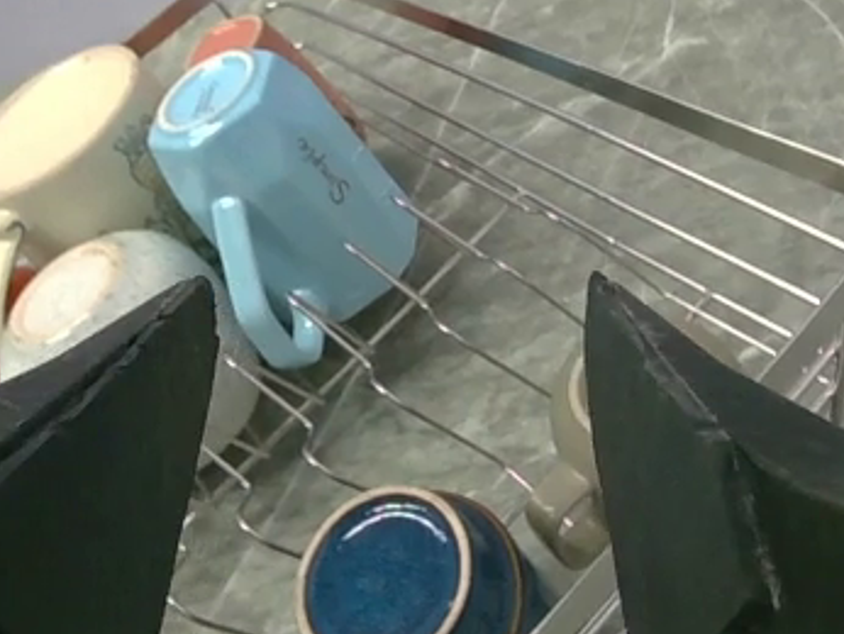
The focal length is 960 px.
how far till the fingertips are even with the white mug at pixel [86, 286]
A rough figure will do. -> 5 inches
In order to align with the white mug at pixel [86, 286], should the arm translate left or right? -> left
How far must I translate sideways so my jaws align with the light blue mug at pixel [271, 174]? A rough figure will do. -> 2 inches left
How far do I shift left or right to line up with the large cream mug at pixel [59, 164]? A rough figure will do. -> 6 inches left
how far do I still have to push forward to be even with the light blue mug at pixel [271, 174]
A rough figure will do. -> 6 inches
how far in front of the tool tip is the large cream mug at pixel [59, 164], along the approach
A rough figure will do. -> 7 inches
